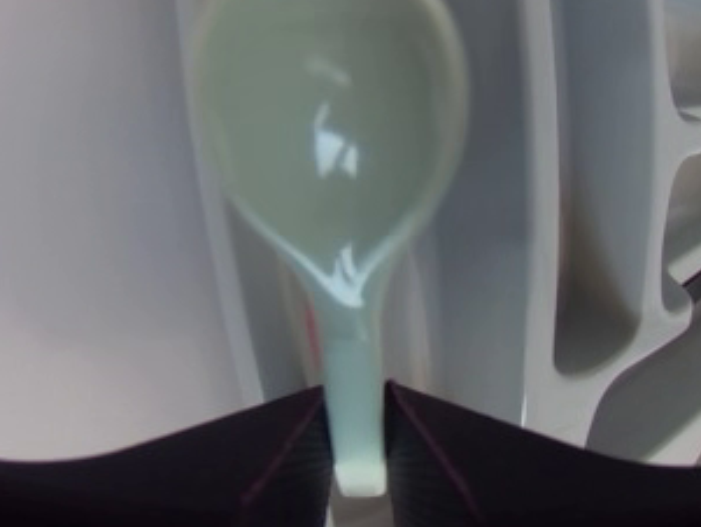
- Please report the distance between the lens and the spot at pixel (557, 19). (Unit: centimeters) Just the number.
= 13.5
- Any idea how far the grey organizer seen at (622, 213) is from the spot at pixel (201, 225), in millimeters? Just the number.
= 115
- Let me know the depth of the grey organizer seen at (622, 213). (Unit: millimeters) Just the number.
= 139
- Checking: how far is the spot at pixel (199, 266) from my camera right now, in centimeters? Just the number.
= 12.1
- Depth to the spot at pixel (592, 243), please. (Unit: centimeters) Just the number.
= 14.9
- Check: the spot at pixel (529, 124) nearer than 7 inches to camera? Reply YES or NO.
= YES.
